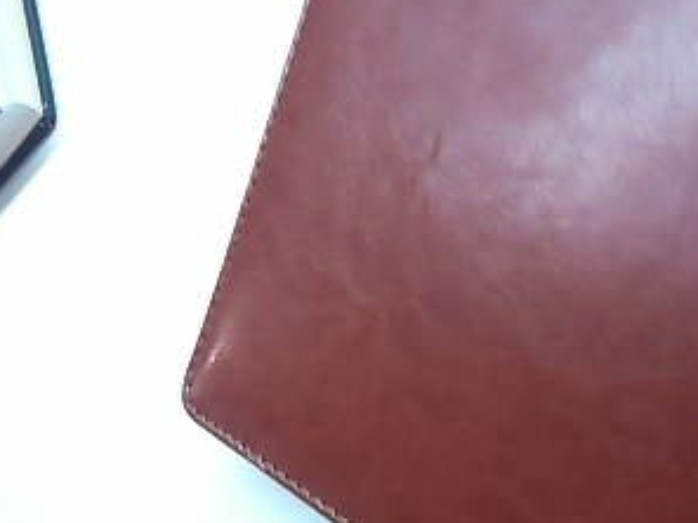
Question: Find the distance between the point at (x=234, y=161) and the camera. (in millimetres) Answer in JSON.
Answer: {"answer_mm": 299}

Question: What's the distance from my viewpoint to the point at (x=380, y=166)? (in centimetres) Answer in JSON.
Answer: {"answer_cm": 22.9}

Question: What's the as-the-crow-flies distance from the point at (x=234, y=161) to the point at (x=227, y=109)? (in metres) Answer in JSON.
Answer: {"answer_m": 0.017}

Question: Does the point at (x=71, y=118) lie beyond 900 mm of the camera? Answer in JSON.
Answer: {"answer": false}

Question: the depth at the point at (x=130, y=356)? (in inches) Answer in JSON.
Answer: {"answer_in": 12.6}

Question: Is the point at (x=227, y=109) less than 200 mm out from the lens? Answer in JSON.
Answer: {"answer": false}

